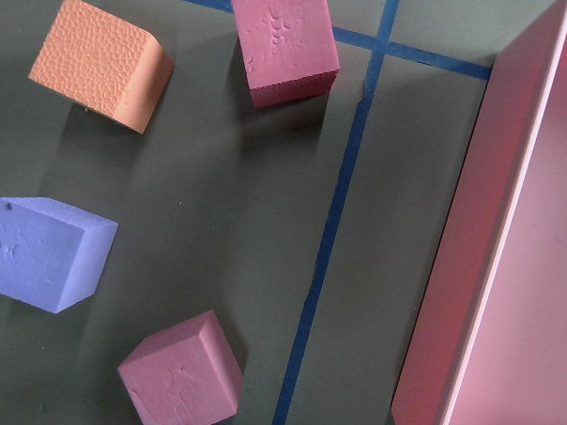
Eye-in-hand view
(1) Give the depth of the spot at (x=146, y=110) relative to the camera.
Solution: 31.8 cm.
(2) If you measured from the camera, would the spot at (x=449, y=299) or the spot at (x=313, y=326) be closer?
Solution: The spot at (x=449, y=299).
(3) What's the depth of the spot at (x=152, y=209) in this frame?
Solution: 33.6 cm.
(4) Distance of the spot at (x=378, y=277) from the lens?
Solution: 33.7 cm.
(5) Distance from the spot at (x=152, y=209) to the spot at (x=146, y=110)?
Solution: 7.5 cm.
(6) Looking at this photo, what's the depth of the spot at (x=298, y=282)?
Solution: 33.7 cm.
